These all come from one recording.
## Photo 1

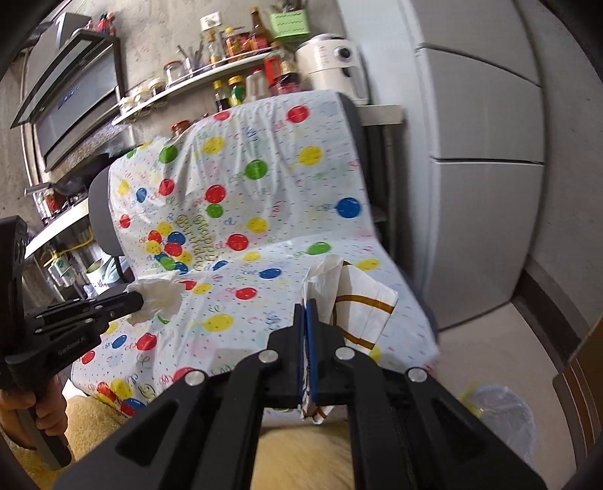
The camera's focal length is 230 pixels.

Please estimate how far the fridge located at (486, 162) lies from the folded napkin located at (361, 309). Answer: Around 0.558 meters.
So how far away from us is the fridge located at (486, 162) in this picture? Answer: Estimated at 0.401 meters.
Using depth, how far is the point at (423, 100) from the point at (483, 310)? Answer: It's about 0.774 meters.
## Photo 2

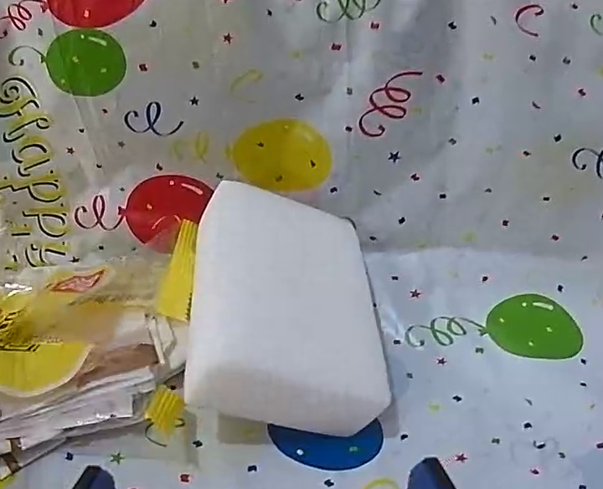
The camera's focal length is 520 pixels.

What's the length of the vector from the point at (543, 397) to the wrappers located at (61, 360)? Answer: Close to 0.204 meters.
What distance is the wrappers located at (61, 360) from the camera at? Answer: I'd say 0.190 meters.
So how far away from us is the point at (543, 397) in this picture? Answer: Maybe 0.199 meters.
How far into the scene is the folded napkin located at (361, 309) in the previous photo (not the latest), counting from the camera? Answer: Somewhere near 0.136 meters.
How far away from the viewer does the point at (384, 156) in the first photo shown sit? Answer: Around 0.564 meters.
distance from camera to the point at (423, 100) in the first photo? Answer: I'd estimate 0.377 meters.
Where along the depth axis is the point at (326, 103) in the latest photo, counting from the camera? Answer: Roughly 0.228 meters from the viewpoint.
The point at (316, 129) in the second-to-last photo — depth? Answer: 0.437 meters from the camera.
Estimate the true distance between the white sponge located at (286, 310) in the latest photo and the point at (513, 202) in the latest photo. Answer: Close to 0.127 meters.
